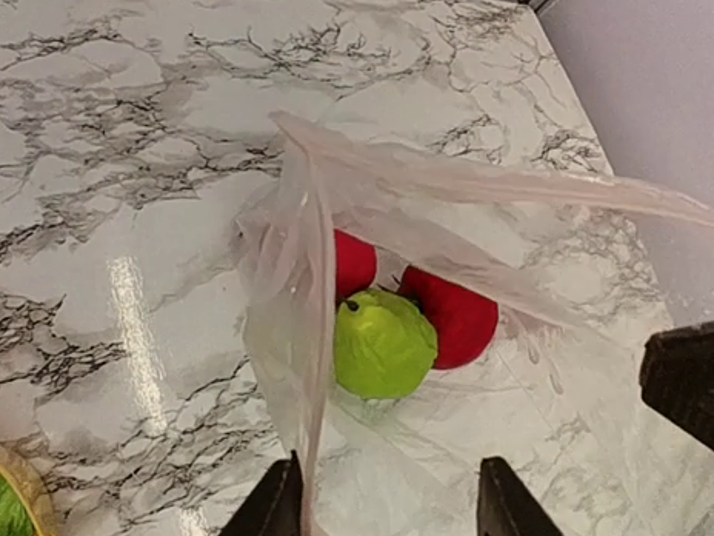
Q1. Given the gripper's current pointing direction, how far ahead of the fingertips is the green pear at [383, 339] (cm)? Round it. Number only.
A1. 16

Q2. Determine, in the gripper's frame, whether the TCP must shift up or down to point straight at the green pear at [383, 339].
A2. down

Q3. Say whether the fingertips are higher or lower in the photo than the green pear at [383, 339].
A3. lower

